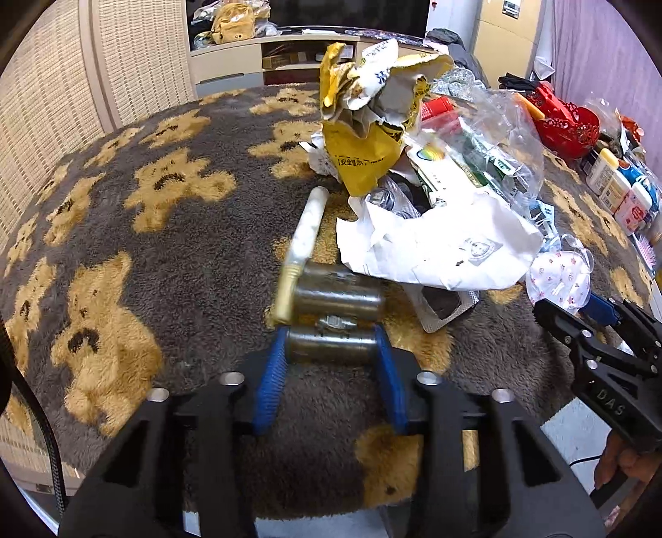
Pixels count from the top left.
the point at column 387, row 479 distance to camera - 0.082 meters
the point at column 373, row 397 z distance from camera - 0.106 meters
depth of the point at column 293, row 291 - 0.122 meters
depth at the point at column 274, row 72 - 1.120 meters
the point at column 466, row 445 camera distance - 0.089 meters
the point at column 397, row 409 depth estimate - 0.066 meters
